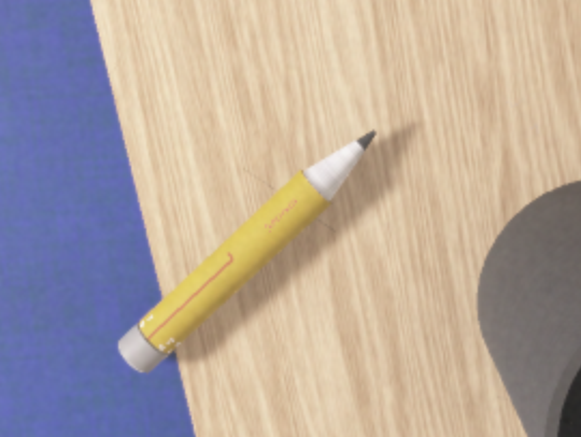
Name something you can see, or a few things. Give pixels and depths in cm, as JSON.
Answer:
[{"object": "marker", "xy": [239, 259], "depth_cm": 35.3}]

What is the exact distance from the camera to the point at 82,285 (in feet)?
1.22

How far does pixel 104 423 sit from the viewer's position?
0.38m

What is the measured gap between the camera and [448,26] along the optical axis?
0.35 meters

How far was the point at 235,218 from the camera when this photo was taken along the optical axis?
365 mm

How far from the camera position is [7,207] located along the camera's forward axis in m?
0.37

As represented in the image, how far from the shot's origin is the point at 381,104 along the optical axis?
1.170 feet
